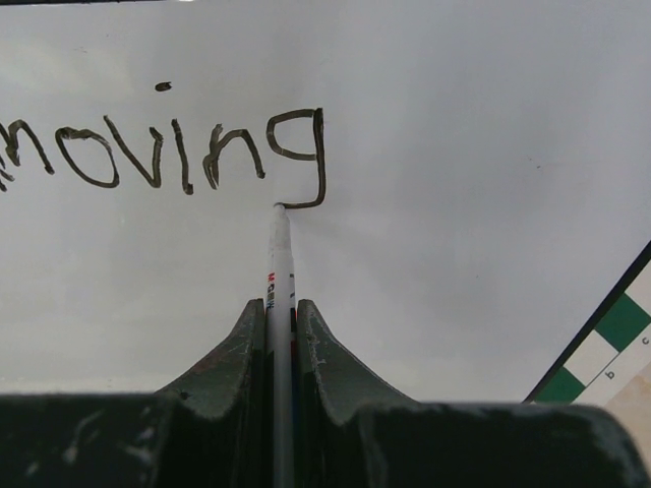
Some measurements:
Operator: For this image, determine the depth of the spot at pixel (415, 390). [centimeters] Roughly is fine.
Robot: 29 centimeters.
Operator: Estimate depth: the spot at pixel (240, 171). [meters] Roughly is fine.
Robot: 0.17 meters.
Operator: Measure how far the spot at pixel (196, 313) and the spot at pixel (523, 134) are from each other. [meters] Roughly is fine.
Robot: 0.18 meters.
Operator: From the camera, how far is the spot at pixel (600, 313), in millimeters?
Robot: 231 millimeters.
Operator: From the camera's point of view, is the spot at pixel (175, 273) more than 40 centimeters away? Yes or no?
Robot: No.
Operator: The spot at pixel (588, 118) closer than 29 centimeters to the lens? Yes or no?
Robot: Yes.
